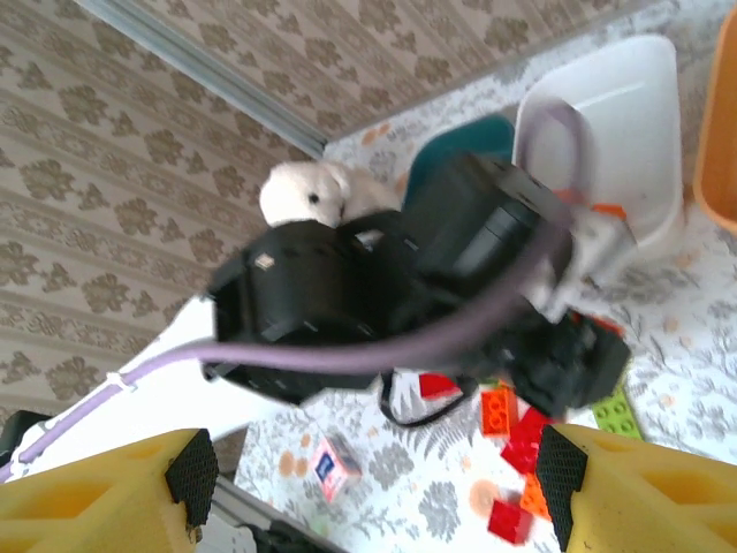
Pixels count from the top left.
Query: For this image, determine the depth of the pink-and-white card at (335,467).
[a] 0.37 m
[b] 0.60 m
Result: b
Query: i need the depth for the spot at (138,343)
[a] 0.39 m
[b] 0.77 m
[c] 0.19 m
[d] 1.54 m
Result: b
Query: From where this photo was taken, how far away is the spot at (109,68)?
[a] 0.76 m
[b] 0.39 m
Result: a
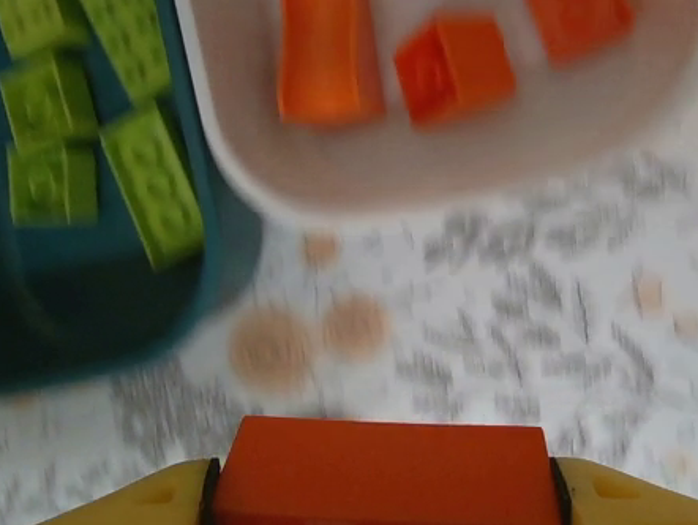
Query: For this image, determine the depth of the white tub at (498,162).
[a] 0.43 m
[b] 0.24 m
Result: b
Query: i need the depth for the oblong orange brick at (387,492)
[a] 0.17 m
[b] 0.08 m
Result: b
Query: From where this photo was taken, how far away is the spot at (540,120)?
[a] 0.13 m
[b] 0.23 m
Result: b
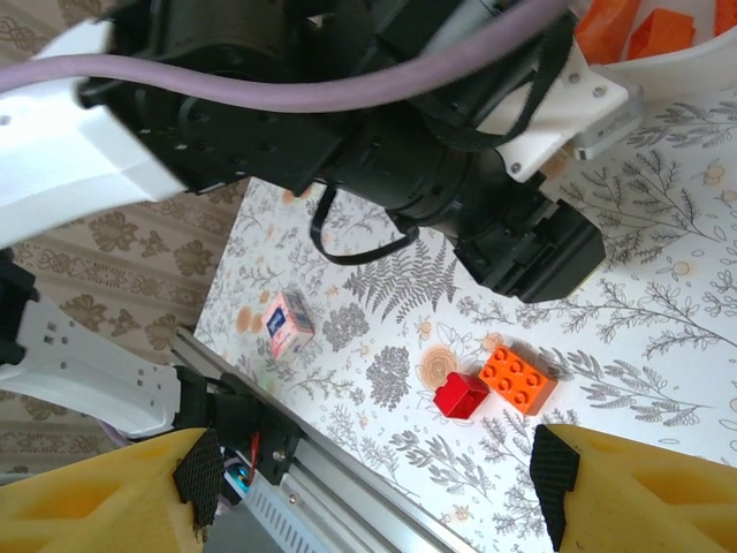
Query: For this image, determine the depth of the red brick at (461,395).
[a] 0.35 m
[b] 0.66 m
Result: a
Query: i need the depth for the spot at (154,125)
[a] 0.16 m
[b] 0.09 m
Result: a
Query: From where this photo was taken, how far away is the spot at (135,58)?
[a] 0.15 m
[b] 1.52 m
[c] 0.70 m
[d] 0.32 m
Result: a
